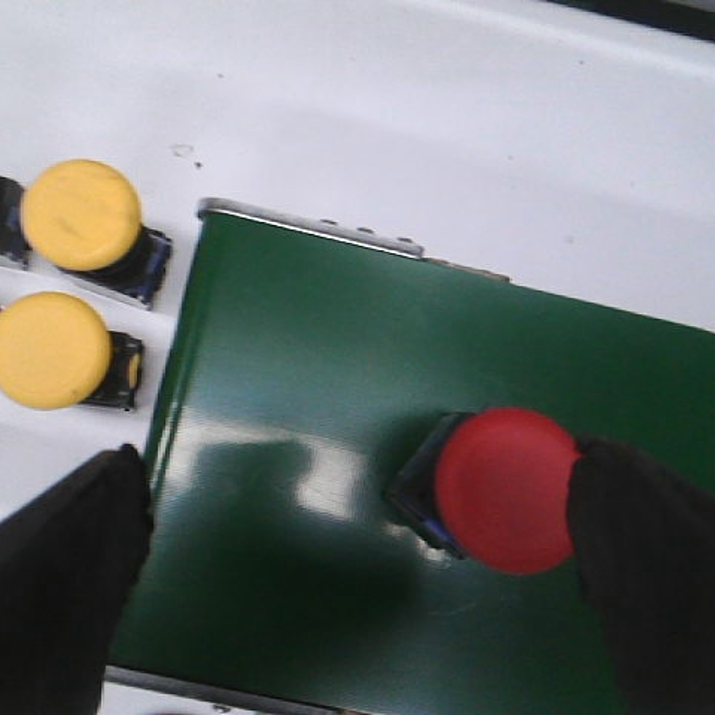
Question: Assuming the axes x right, y up, z backward, what is the location of the yellow button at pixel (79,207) in inches relative to the camera?
Answer: -3.6, 1.5, -9.5

